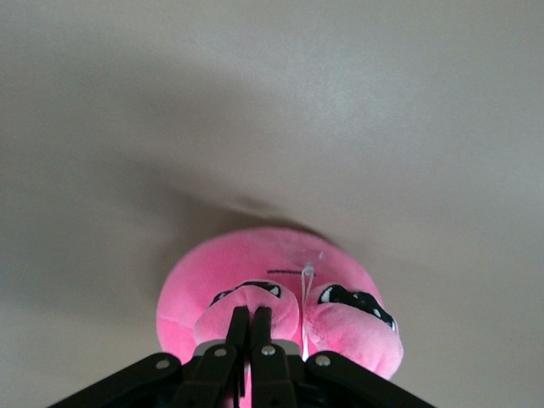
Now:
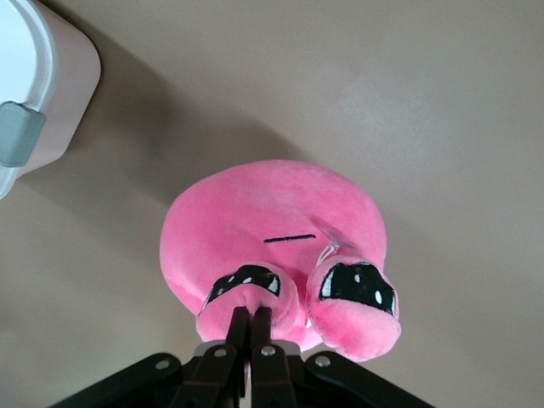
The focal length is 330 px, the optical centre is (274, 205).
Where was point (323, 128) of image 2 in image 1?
[173, 101]
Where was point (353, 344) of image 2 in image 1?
moved
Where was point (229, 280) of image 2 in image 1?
moved
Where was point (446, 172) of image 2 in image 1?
[385, 123]
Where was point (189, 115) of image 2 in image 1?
out of view
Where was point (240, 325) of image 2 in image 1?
on the gripper
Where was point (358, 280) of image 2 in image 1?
moved
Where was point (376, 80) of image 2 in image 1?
[229, 0]
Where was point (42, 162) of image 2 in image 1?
out of view
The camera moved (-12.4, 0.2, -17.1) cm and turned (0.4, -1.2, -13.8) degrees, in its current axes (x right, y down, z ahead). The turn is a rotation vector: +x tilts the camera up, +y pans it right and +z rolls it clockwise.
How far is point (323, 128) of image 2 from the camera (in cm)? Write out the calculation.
Match in image 1: (173, 101)
Lens distortion: small
Corrected for the turn = (173, 101) rotated by (-0.4, 1.2, 13.8) degrees = (208, 84)
Parallax in x = 208 - 323 = -115 px
Pixels from centre = 208 - 274 = -66 px
Depth = (focal length × move right - pixels from centre × move ahead) / parallax = (330 × (-12.4) - (-66) × (-17.1)) / (-115) = (-4092 - 1128.6) / (-115) = -5220.6 / (-115) = 45.4 cm
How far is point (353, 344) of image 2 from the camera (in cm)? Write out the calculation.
Match in image 1: it moved, so can't triangulate
Estimated depth ≈ 15.6 cm
